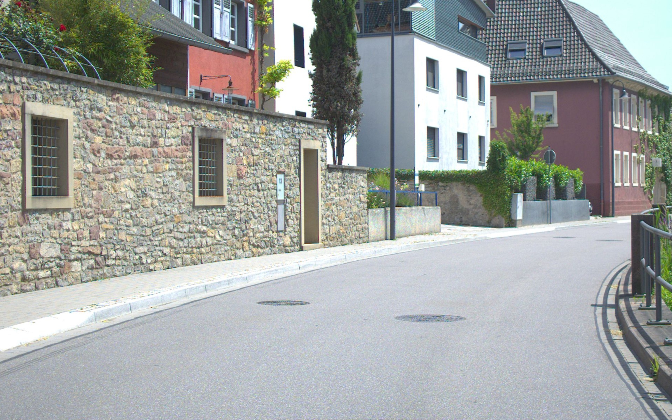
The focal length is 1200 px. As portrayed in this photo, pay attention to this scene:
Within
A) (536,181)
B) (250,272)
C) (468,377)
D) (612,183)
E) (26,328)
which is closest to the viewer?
(468,377)

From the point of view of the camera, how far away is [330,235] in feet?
89.3

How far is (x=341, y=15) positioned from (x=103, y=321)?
17501 mm

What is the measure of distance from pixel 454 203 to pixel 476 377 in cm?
3542

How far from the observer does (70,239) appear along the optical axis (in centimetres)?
1651

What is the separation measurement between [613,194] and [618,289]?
1741 inches

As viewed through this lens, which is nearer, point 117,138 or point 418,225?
point 117,138

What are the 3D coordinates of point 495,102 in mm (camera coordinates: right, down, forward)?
(7839, -4974, 58187)

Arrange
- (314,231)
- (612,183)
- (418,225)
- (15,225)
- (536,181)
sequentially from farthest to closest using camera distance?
(612,183) > (536,181) > (418,225) > (314,231) > (15,225)

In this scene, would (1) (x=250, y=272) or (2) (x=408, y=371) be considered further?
(1) (x=250, y=272)

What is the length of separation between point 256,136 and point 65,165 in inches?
282

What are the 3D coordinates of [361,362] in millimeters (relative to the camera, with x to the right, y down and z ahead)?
(252, 1412, 10848)

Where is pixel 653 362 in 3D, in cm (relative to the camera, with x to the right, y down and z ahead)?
(287, 139, 1075)

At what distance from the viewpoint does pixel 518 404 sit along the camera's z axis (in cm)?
879

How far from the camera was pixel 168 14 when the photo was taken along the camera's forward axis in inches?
904

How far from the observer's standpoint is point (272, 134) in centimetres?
2408

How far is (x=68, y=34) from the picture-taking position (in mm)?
17294

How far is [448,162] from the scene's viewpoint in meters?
50.8

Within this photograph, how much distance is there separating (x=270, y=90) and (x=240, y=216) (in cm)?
874

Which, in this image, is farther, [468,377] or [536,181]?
[536,181]

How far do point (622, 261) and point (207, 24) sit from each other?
10892 millimetres

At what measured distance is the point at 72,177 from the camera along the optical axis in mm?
16689

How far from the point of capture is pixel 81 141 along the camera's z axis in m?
16.8
